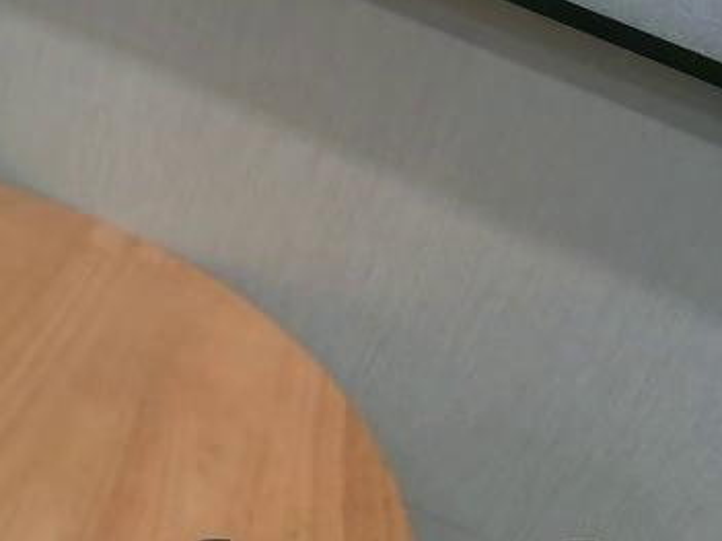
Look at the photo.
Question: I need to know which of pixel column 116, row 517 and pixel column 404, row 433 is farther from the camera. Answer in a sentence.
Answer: The more distant is pixel column 404, row 433.

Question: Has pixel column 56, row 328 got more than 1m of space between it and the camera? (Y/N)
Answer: N.

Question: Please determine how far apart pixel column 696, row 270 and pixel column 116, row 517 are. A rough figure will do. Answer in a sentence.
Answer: The distance is about 0.37m.

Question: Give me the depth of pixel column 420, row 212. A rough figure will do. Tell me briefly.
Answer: Approximately 0.54m.

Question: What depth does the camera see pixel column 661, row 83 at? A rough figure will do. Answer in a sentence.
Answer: The depth is 0.48m.

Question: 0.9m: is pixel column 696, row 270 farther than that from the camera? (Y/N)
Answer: N.

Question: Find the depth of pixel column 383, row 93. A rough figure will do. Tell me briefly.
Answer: About 0.52m.

